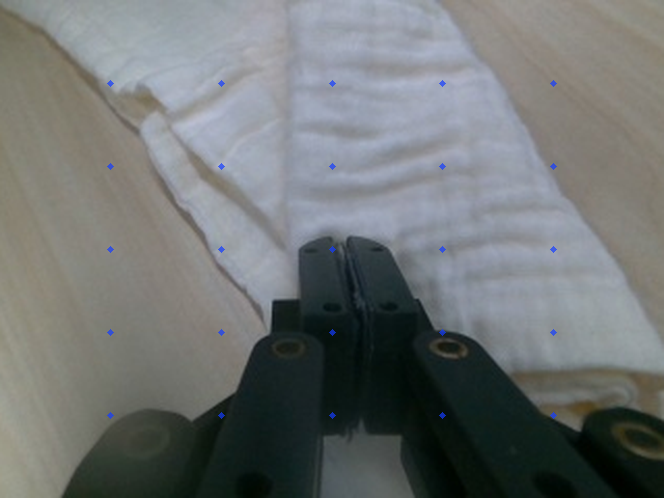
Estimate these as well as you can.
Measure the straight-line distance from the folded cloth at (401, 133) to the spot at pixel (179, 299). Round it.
~0.07 m
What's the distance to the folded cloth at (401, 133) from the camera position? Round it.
~0.11 m
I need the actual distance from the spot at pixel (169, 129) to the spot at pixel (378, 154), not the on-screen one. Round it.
~0.07 m
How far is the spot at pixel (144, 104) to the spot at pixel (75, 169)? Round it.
~0.03 m
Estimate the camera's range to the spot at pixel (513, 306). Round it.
~0.09 m
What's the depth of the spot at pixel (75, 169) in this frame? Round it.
~0.14 m
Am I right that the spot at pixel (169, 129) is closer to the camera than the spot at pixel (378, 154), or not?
No
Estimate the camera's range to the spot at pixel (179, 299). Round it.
~0.12 m
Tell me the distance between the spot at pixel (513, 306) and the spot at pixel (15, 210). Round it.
~0.14 m
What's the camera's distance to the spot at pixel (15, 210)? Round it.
~0.13 m
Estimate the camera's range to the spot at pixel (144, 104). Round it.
~0.14 m
